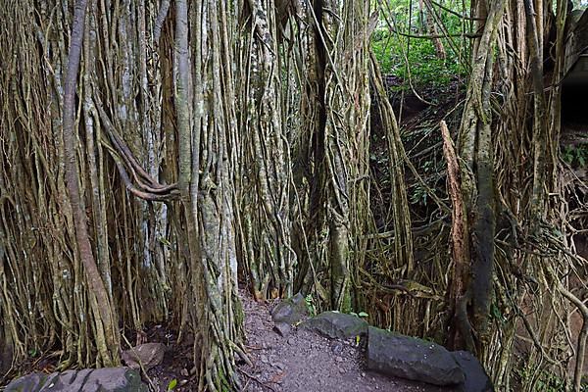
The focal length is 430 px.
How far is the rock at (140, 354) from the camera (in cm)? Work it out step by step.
Edges: (121, 355), (164, 355)
True size ~ 17.1 cm
Size in pixels = 164 - 121 = 43 px
Depth = focal length * true size / size in pixels = 430 * 17.1 / 43 = 171.0 cm
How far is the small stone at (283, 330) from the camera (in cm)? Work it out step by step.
Edges: (273, 329), (291, 329)
True size ~ 9.4 cm
Size in pixels = 291 - 273 = 18 px
Depth = focal length * true size / size in pixels = 430 * 9.4 / 18 = 224.6 cm
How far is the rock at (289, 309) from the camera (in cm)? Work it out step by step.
Edges: (271, 319), (307, 304)
True size ~ 20.5 cm
Size in pixels = sqrt((307 - 271)**2 + (319 - 304)**2) = 39 px
Depth = focal length * true size / size in pixels = 430 * 20.5 / 39 = 226.0 cm
